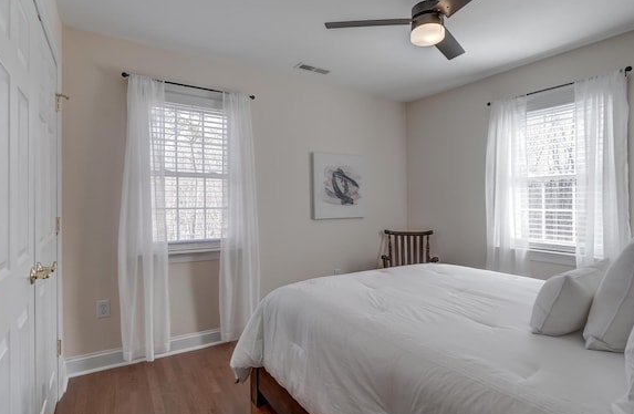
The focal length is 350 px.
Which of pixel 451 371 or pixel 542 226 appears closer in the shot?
pixel 451 371

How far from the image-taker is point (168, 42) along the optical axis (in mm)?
2832

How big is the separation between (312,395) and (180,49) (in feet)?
9.31

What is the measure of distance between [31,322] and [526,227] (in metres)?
3.60

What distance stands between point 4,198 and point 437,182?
3.82 meters

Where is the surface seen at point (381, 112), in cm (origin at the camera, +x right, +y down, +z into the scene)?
(80, -117, 426)

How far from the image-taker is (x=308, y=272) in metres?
3.71

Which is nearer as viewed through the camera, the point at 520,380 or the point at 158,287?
the point at 520,380

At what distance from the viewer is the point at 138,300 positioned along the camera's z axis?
2.73 m

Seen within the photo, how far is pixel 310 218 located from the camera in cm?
372

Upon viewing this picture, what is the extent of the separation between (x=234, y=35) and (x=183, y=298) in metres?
2.21

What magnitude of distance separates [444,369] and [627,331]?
60 centimetres

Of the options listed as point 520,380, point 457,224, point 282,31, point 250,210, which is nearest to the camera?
point 520,380

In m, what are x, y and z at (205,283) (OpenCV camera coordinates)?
(-1.00, 0.69, 3.11)

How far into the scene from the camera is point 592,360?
3.44ft

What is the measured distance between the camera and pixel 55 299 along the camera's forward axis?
221 cm

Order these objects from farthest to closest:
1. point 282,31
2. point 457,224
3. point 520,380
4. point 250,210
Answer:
point 457,224 > point 250,210 > point 282,31 > point 520,380

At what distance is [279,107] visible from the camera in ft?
11.5

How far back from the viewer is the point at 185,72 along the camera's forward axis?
3.03 metres

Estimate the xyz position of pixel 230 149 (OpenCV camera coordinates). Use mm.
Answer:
(-777, -514, 3135)

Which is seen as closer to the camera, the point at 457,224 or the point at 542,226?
the point at 542,226

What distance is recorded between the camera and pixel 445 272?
96.0 inches

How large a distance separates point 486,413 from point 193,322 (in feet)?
8.79
